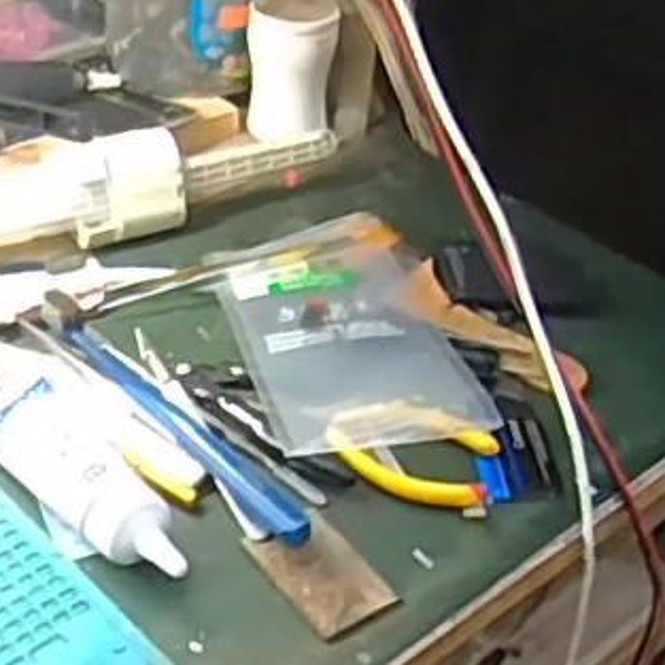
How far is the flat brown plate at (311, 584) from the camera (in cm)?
47.1
